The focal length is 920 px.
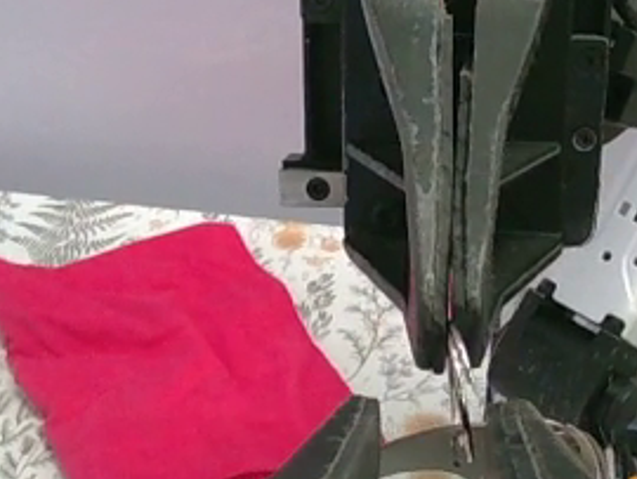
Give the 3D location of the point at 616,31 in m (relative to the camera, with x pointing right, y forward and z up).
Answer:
(0.104, 0.313, 0.072)

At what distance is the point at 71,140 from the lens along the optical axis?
91.9cm

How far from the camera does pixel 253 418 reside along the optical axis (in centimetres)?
62.9

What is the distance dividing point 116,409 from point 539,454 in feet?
1.86

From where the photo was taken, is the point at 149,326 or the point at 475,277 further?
the point at 149,326

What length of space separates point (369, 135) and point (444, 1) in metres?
0.04

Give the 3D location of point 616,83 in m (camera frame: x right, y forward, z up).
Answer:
(0.107, 0.323, 0.056)

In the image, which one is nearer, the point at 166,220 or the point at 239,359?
the point at 239,359

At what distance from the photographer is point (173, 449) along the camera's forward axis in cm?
61.1

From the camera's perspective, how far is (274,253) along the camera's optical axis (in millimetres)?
821

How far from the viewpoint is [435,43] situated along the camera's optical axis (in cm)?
17.5

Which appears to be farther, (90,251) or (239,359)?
(90,251)

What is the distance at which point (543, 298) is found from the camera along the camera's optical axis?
0.53m

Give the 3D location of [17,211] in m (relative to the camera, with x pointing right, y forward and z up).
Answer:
(-0.270, 0.884, 0.024)

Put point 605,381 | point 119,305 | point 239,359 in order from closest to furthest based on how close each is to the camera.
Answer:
point 605,381 < point 239,359 < point 119,305

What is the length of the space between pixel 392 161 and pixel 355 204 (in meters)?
0.02

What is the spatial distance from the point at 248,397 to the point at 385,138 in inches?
18.11

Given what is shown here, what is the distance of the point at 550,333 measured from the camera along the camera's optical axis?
1.704 ft

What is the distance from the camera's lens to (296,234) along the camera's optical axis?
0.84m

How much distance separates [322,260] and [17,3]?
1.126 feet

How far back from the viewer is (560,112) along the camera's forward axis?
20.7cm

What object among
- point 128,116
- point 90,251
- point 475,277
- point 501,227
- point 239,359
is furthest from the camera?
point 128,116

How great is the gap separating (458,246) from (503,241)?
0.06 metres
